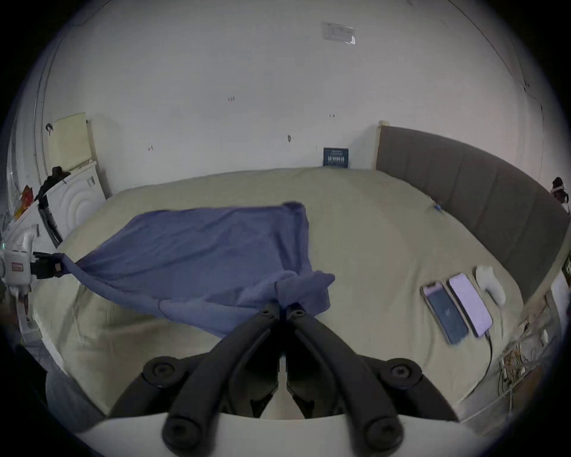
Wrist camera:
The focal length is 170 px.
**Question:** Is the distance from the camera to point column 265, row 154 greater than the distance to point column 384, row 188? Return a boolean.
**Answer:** true

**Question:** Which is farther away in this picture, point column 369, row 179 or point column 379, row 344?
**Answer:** Point column 369, row 179 is farther.

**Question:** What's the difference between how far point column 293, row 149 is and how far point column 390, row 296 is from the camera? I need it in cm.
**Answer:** Depth difference is 73.7 cm.

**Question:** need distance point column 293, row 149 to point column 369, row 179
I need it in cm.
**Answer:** ~51.0 cm

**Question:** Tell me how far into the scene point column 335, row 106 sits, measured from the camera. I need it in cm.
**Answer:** 84.6 cm, roughly.

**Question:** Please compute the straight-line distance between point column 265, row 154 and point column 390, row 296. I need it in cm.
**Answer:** roughly 100.4 cm

